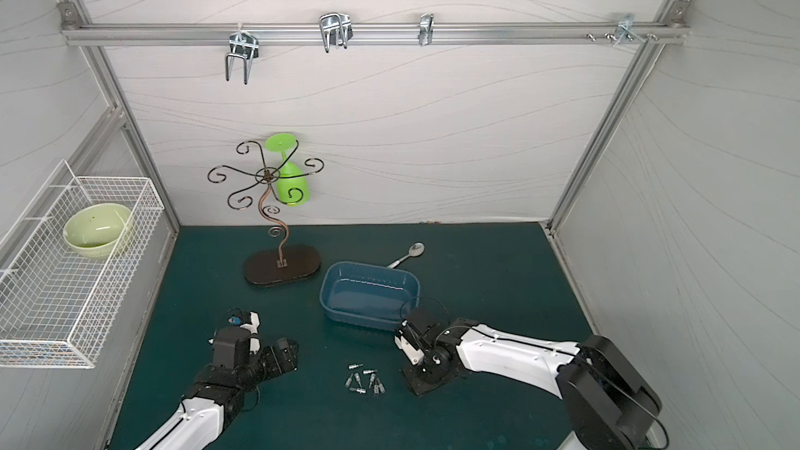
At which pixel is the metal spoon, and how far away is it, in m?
(416, 249), 1.163 m
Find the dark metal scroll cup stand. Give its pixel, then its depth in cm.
(266, 270), 109.3 cm
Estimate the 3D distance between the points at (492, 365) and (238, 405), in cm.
41.2
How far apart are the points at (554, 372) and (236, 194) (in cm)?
67.0
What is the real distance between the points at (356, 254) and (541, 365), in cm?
69.4
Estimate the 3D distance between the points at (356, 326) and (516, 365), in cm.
50.0
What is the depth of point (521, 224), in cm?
125.6
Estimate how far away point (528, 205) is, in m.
1.229
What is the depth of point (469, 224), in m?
1.259
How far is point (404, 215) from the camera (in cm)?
125.1
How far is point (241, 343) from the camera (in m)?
0.693
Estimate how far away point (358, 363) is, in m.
0.933
